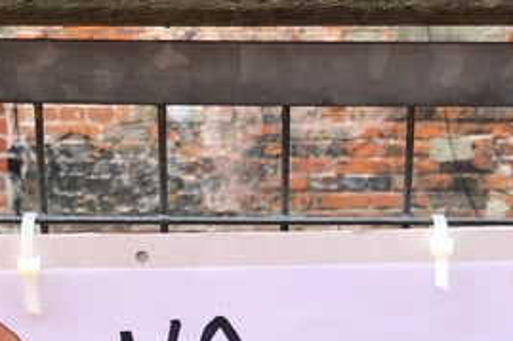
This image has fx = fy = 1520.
- Need depth of the clothespin clip at (x=29, y=263) from the camera.
- ~85.1 centimetres
- Estimate the actual length of the clothespin clip at (x=29, y=263).
- ~5.6 centimetres
